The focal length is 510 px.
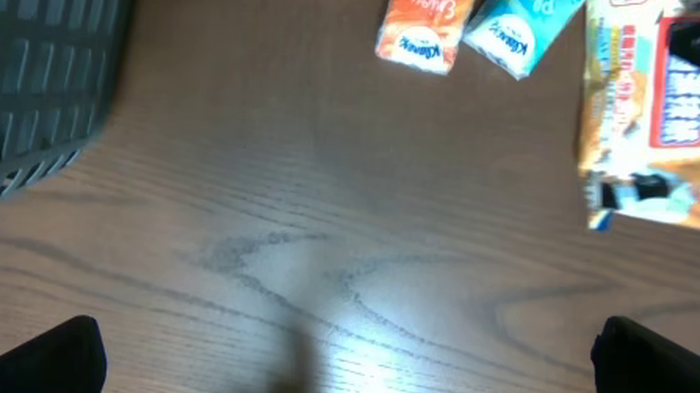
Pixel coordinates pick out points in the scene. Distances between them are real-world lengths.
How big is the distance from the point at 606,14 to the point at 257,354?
357 millimetres

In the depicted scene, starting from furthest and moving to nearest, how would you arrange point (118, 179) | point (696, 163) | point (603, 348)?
point (118, 179), point (696, 163), point (603, 348)

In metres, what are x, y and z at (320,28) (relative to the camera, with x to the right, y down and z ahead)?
(-0.021, -0.121, 0.361)

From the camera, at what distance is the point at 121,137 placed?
0.382 metres

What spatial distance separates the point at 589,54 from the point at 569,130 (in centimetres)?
5.5

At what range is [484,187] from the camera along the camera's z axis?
378mm

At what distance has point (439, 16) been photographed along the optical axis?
327 mm

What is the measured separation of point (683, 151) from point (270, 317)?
317mm

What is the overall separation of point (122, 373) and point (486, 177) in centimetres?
32.8

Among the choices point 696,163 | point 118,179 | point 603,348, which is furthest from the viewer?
point 118,179

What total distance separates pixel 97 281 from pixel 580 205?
0.376 metres

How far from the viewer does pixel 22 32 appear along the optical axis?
0.224 m

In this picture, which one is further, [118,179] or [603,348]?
[118,179]

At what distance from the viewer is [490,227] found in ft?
1.257

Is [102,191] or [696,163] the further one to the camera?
[102,191]

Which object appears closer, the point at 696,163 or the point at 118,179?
the point at 696,163

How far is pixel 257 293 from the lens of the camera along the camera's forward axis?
400mm

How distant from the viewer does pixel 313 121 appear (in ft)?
1.226

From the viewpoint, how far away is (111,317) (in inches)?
16.12

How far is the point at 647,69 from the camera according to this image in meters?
0.335

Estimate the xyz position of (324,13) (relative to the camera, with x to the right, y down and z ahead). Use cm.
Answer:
(-1.8, -13.2, 35.9)

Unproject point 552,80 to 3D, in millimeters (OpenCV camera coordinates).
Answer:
(145, -83, 361)

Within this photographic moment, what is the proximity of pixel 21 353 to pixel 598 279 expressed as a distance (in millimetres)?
391
